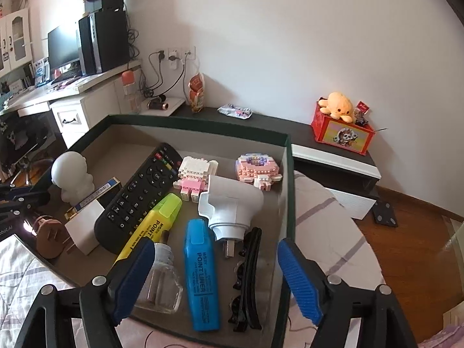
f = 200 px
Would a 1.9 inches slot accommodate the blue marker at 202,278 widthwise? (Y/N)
Y

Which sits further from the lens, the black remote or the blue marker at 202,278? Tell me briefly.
Probably the black remote.

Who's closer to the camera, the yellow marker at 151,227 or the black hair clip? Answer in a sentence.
It's the black hair clip.

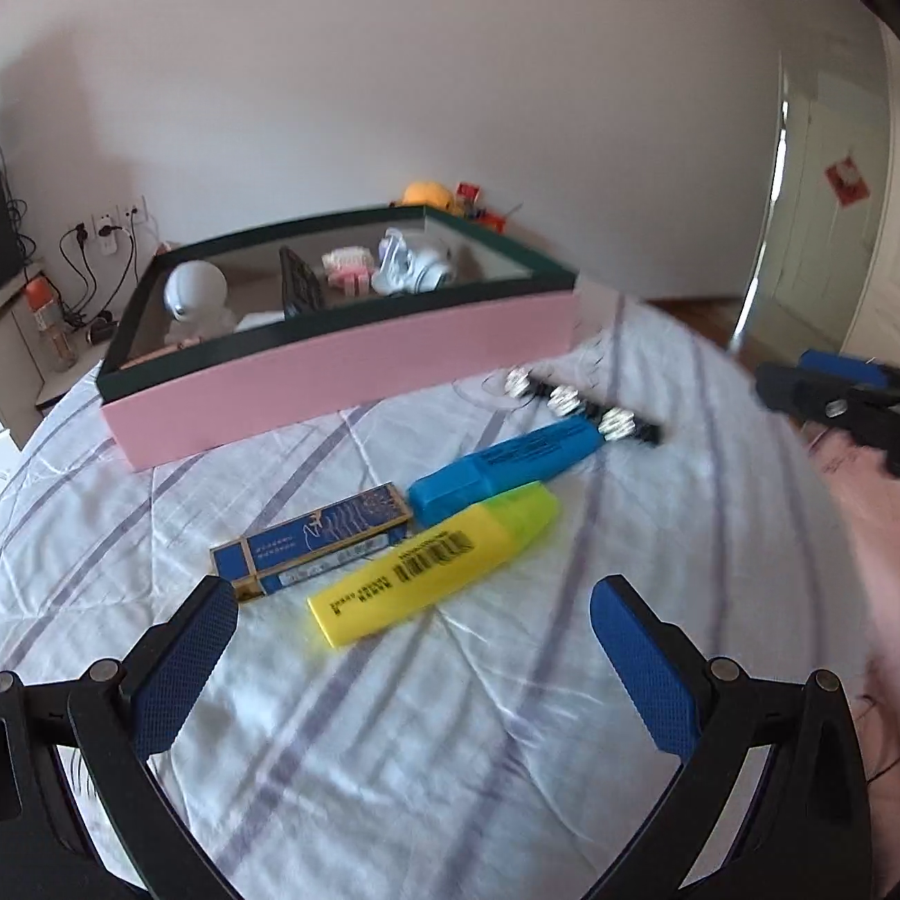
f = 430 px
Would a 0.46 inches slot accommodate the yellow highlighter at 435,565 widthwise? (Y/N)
N

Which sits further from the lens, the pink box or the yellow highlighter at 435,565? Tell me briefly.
Probably the pink box.

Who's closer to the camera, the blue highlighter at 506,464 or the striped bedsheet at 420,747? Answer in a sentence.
It's the striped bedsheet.

